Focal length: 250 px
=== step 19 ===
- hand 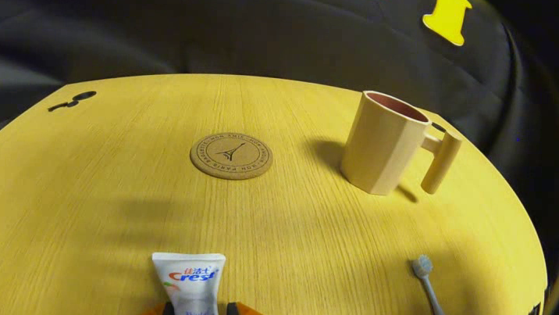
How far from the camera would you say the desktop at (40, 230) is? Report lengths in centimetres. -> 14.2
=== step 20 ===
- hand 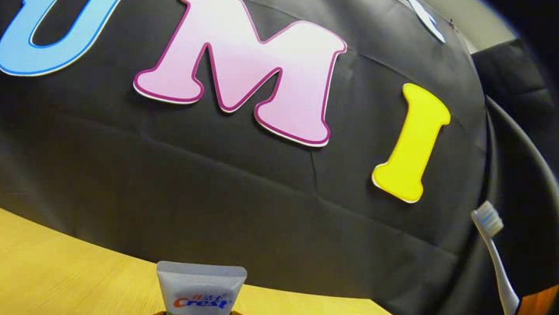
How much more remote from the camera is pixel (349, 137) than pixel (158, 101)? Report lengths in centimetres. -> 11.5
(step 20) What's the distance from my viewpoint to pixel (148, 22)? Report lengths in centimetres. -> 36.7
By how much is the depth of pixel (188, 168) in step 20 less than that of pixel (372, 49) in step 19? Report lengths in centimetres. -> 14.3
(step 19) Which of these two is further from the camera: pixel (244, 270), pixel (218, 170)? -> pixel (218, 170)
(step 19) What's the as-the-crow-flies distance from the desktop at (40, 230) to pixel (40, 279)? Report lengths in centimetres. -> 6.2
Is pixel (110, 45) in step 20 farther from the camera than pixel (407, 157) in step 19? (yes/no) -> Yes
